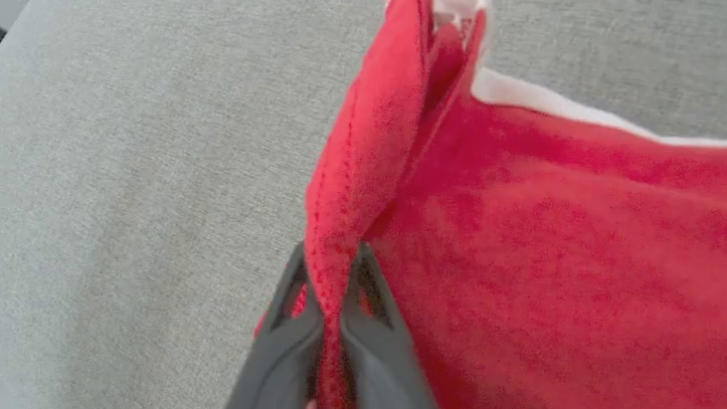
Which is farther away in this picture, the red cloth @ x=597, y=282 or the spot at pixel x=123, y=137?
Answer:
The spot at pixel x=123, y=137.
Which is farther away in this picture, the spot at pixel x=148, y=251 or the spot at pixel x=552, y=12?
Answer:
The spot at pixel x=148, y=251.
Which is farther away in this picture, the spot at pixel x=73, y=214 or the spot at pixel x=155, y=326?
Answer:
The spot at pixel x=73, y=214.
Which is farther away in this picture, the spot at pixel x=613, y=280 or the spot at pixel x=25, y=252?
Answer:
The spot at pixel x=25, y=252.
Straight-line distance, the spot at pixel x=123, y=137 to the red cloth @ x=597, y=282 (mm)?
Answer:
258 mm.
